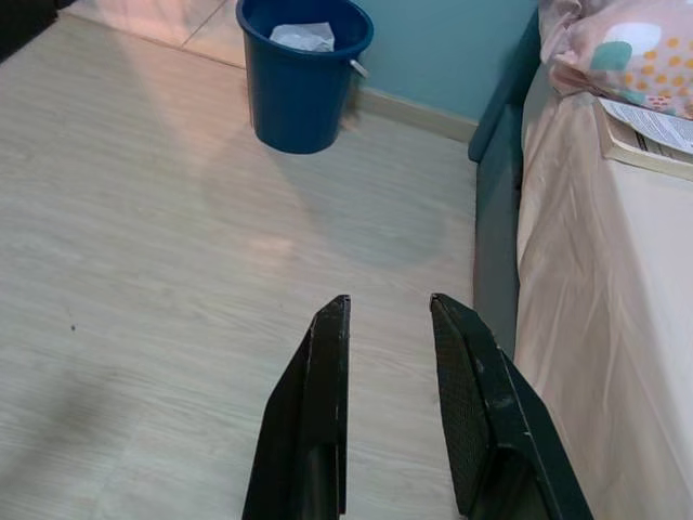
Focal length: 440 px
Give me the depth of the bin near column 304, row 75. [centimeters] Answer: Approximately 90.3 centimetres
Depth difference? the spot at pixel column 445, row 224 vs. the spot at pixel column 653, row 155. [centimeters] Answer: Approximately 51.4 centimetres
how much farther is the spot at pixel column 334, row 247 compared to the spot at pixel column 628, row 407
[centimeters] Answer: Approximately 56.7 centimetres
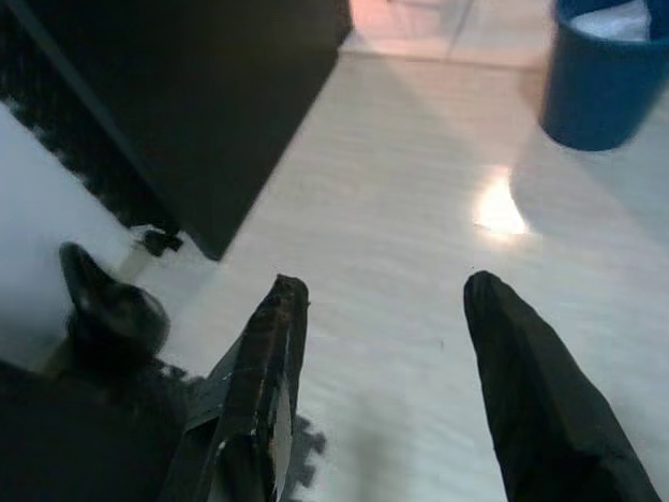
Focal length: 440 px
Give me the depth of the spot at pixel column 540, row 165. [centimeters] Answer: Approximately 99.5 centimetres
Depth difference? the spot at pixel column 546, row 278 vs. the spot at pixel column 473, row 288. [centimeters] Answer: Approximately 73.9 centimetres
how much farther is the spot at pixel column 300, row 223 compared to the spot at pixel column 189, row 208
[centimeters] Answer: Approximately 14.4 centimetres
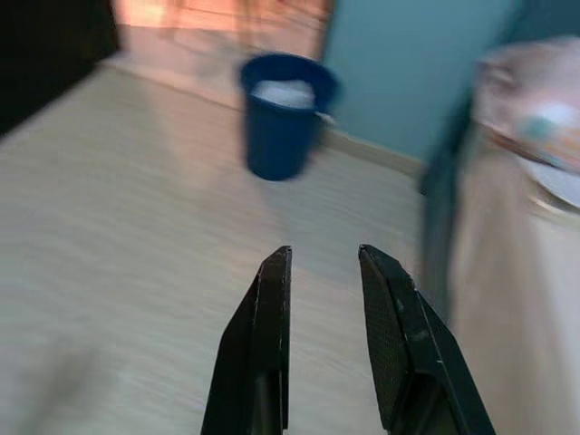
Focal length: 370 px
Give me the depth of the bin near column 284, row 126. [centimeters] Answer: Approximately 95.2 centimetres
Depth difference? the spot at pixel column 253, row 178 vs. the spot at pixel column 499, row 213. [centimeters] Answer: Approximately 53.1 centimetres
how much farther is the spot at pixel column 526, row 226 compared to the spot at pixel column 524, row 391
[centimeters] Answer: Approximately 13.1 centimetres
